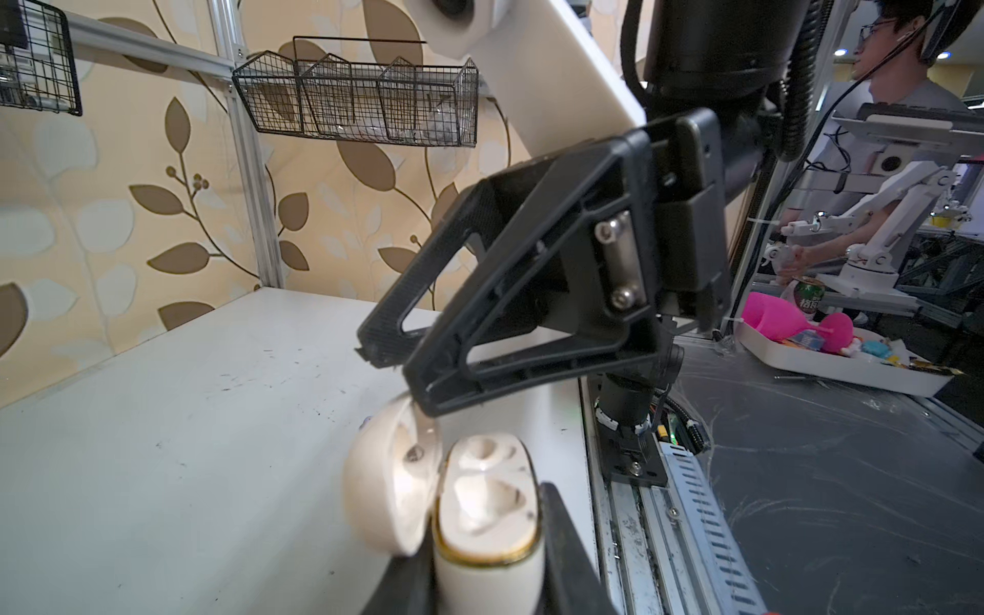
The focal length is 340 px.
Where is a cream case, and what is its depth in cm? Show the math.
Location: (476, 496)
Edge pixels: (343, 469), (544, 549)
Apparent span = √((544 − 343)² + (549 − 469)²) = 216 px
True span ≈ 4.1 cm
Distance from the camera = focal length × true span ÷ apparent span = 340 × 4.1 ÷ 216 = 6.5 cm
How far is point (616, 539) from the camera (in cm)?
32.3
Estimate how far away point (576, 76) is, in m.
0.11
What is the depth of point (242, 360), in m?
0.54
